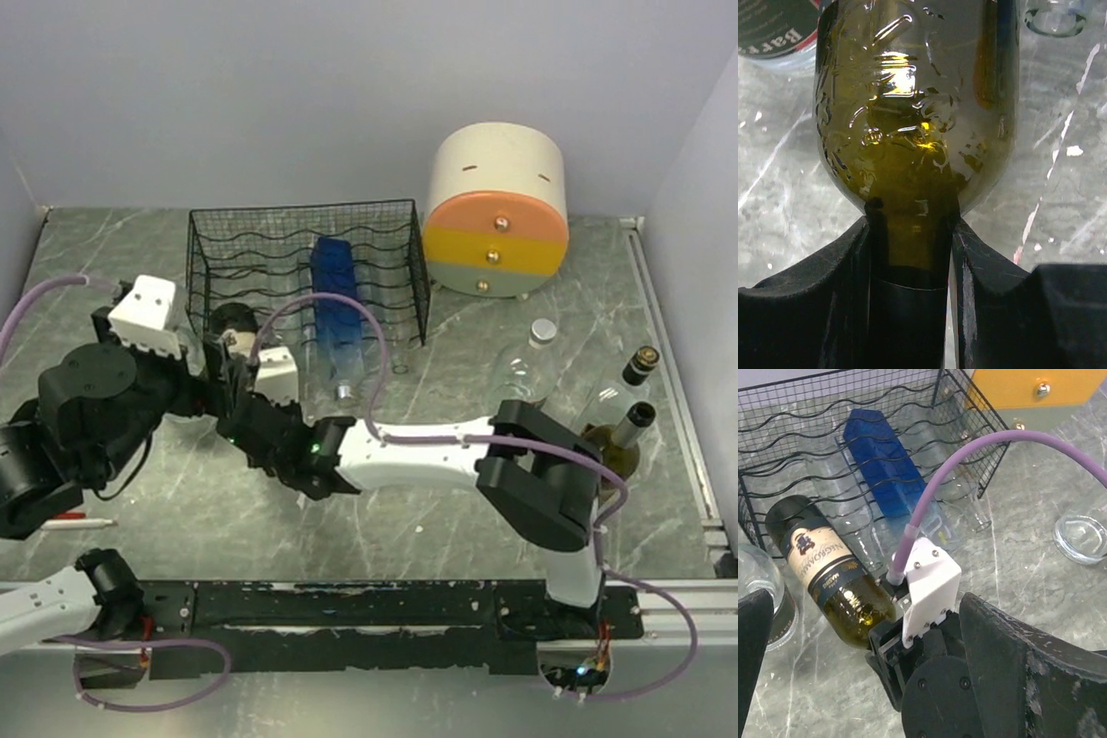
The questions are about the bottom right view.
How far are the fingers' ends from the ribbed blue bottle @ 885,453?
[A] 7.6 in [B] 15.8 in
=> B
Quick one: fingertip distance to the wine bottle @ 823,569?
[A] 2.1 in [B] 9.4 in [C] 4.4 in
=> B
